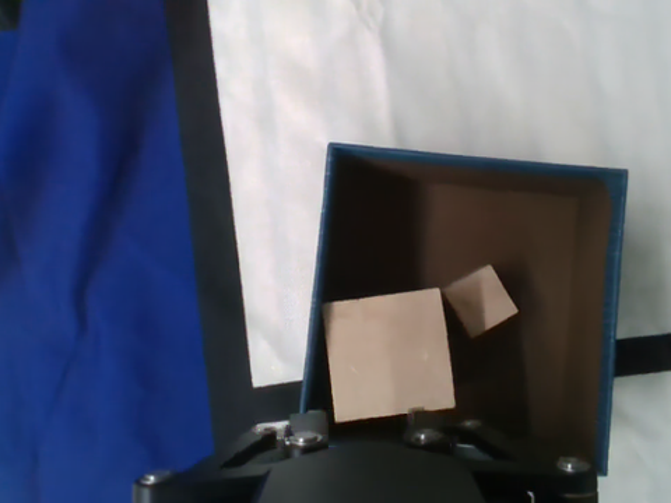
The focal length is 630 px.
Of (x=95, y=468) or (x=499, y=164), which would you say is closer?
(x=499, y=164)

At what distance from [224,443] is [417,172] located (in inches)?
7.52

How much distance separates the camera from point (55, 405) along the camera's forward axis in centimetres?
37.9

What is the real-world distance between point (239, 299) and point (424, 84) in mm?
170

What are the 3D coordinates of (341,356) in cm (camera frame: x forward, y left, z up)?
(30.9, -0.3, -5.1)

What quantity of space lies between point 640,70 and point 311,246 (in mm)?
225

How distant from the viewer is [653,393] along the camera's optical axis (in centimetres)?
35.7

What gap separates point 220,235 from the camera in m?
0.38

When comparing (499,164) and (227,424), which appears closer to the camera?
(499,164)

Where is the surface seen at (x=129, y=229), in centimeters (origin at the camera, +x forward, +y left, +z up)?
(38.3, 12.1, 1.3)

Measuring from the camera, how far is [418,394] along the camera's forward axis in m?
0.30

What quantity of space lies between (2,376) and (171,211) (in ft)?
0.44

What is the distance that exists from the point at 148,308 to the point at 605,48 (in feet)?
1.03

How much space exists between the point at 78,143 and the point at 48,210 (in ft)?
0.14

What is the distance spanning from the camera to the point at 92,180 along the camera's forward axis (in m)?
0.38

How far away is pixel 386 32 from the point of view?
383 mm

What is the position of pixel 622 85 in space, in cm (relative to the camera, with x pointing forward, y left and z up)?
(37.1, -17.3, 10.0)

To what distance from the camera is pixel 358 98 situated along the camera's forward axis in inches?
15.02

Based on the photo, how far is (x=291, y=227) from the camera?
379mm

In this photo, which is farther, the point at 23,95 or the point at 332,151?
the point at 23,95

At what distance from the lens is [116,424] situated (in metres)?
0.38
